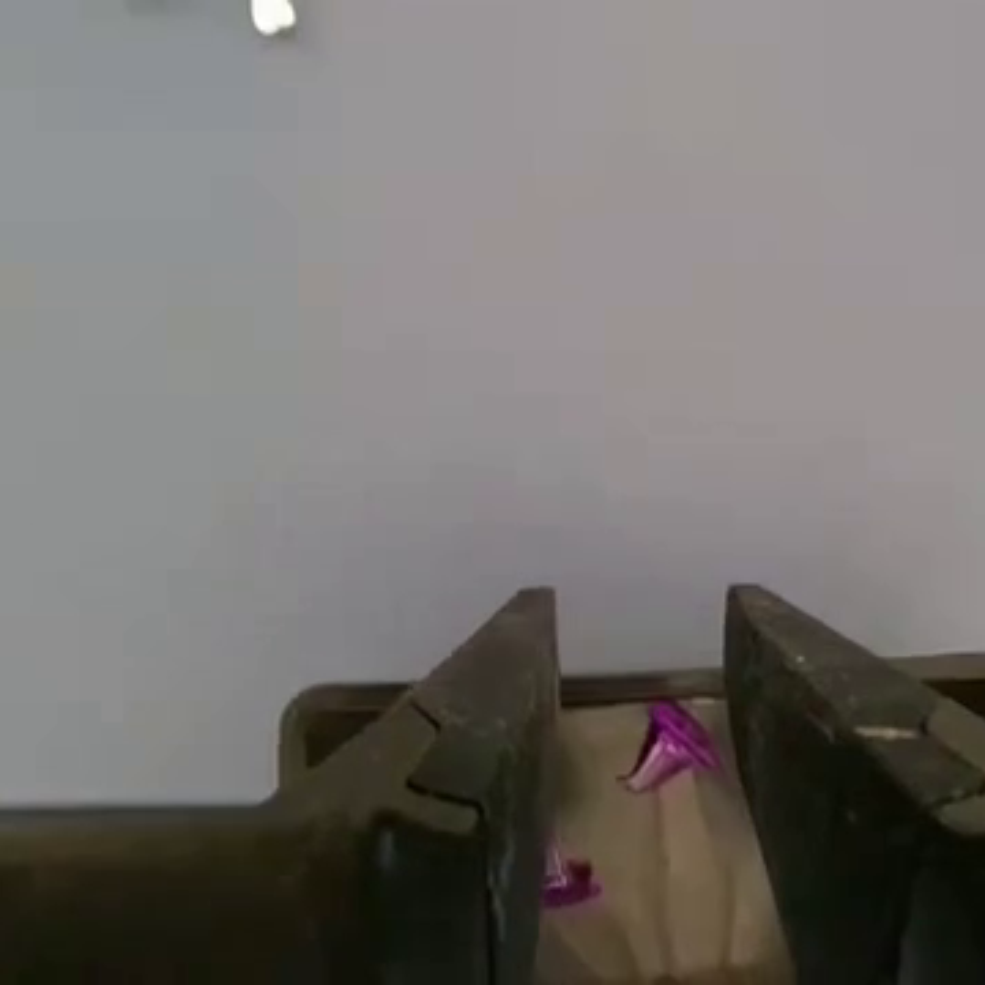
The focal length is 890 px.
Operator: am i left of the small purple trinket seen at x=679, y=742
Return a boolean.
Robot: true
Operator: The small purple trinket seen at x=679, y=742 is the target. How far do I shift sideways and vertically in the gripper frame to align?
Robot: 1.6 cm to the right / 7.0 cm down.
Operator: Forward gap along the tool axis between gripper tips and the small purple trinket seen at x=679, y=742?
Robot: 7.6 cm.
